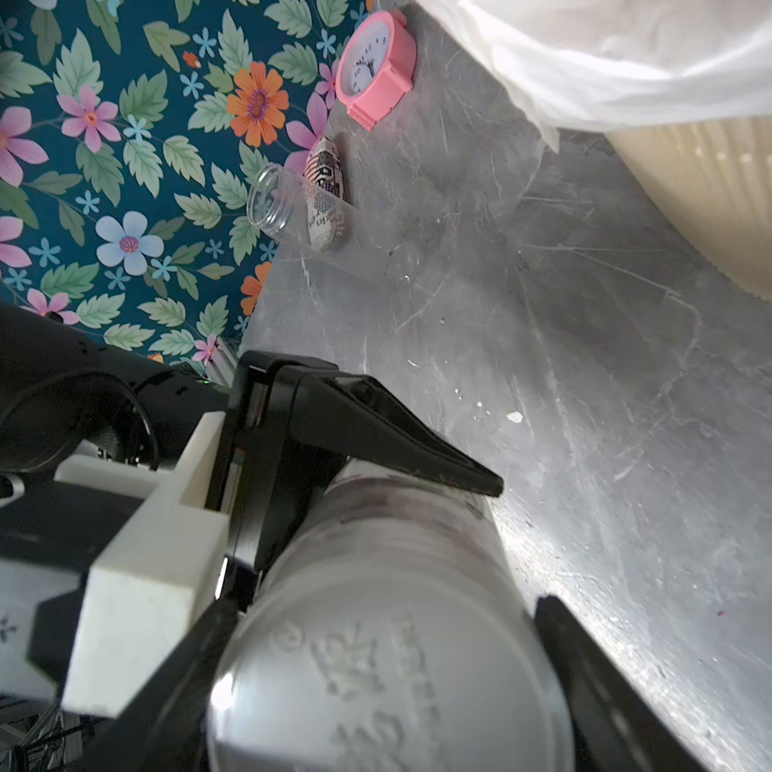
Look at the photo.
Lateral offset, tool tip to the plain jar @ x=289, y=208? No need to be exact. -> Left 3 in
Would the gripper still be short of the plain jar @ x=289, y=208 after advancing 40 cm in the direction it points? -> Nope
